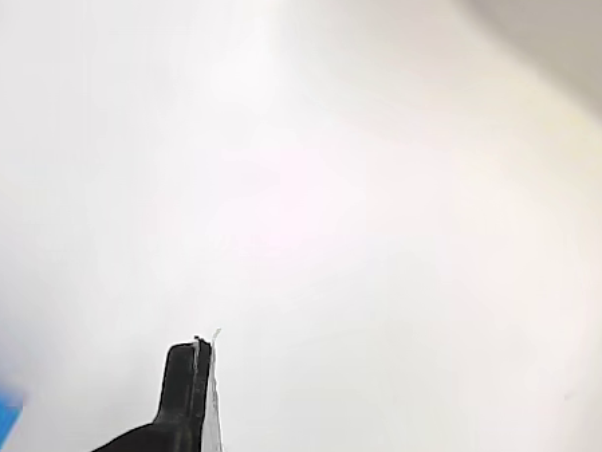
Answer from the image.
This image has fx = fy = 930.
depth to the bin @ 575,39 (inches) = 14.3
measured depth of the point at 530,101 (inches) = 15.1
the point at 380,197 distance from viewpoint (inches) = 13.7
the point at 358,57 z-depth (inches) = 13.9
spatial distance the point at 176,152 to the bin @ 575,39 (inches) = 6.8
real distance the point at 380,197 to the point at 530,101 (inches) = 3.5
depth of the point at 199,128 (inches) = 12.8
